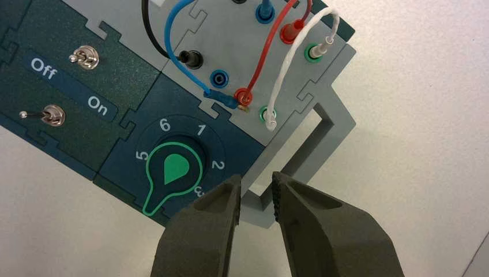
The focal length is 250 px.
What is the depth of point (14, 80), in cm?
18.4
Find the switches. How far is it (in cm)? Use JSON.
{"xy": [87, 56], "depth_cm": 17.7}
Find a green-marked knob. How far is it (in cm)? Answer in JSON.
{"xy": [174, 168], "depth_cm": 17.9}
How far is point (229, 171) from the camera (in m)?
0.202
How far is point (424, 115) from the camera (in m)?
0.281
